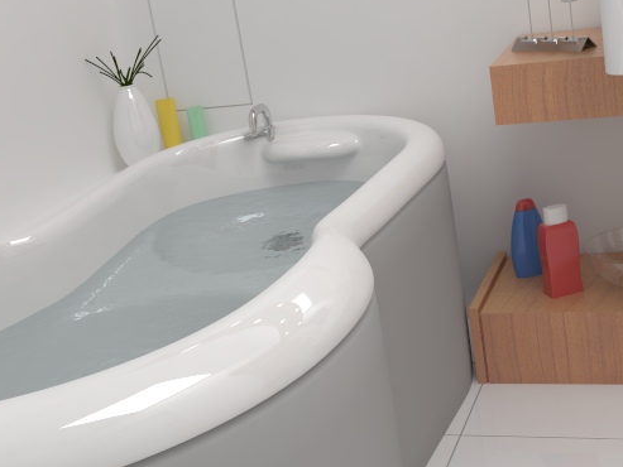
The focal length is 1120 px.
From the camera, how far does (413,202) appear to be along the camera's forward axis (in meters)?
2.17

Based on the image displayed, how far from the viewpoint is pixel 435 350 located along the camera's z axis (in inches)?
88.8

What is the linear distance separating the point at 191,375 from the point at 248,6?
1708 mm

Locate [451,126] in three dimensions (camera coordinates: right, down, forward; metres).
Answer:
(0.34, -0.26, 2.69)

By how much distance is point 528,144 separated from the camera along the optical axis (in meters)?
2.64

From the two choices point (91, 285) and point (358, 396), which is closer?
point (358, 396)

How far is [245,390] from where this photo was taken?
123 cm

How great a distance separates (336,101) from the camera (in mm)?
2767

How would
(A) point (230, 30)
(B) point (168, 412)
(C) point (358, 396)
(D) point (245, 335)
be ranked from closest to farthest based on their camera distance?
(B) point (168, 412), (D) point (245, 335), (C) point (358, 396), (A) point (230, 30)

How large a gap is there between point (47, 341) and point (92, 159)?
90cm

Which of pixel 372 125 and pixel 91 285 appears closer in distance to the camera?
pixel 91 285

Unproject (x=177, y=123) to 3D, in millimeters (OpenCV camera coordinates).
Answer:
(-347, -287, 2903)

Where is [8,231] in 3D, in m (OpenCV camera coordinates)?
(-0.66, 0.00, 2.45)

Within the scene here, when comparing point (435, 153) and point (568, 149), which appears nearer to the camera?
point (435, 153)

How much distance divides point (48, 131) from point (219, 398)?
5.06 feet

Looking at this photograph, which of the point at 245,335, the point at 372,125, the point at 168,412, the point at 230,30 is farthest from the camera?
the point at 230,30

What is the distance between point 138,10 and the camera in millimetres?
2863

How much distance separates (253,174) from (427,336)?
2.35 ft

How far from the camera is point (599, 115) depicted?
220cm

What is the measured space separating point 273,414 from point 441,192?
1140 mm

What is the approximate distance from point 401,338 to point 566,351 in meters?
0.50

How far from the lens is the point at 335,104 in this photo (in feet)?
9.09

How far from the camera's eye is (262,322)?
1297 millimetres
